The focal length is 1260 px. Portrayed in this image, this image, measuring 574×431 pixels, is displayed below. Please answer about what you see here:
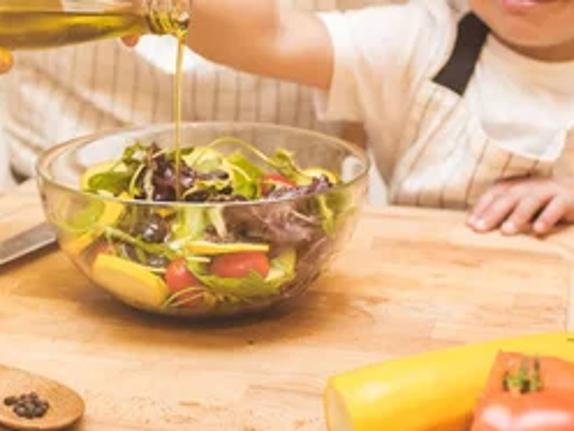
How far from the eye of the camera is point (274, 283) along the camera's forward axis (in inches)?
39.1

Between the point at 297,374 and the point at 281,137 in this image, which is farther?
the point at 281,137

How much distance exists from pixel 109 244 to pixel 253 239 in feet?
0.39

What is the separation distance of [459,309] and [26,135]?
2.61ft

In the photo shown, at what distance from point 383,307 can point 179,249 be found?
0.21 meters

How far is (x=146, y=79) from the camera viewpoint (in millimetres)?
1598

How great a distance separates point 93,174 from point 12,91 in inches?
27.0

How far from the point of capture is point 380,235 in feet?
4.17

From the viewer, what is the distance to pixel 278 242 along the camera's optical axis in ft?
3.24

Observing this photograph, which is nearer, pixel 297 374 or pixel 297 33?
pixel 297 374

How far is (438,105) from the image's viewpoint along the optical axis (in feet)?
4.94

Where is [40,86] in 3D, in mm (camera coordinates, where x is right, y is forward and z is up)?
(-329, 1663, 172)

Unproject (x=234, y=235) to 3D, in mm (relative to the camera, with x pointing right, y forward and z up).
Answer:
(-40, 979, -15)

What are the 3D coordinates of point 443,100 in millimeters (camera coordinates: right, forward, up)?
(181, 1504, 134)

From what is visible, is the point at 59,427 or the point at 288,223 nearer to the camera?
the point at 59,427

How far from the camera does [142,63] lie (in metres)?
1.58

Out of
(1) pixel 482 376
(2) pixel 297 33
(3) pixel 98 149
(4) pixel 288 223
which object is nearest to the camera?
(1) pixel 482 376

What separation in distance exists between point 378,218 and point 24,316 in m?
0.42

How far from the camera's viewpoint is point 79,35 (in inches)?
45.4

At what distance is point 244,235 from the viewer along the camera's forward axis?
3.22 feet

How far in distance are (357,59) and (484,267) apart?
15.1 inches

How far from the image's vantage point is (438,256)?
122cm

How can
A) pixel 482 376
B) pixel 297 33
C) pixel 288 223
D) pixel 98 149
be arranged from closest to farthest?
pixel 482 376 → pixel 288 223 → pixel 98 149 → pixel 297 33
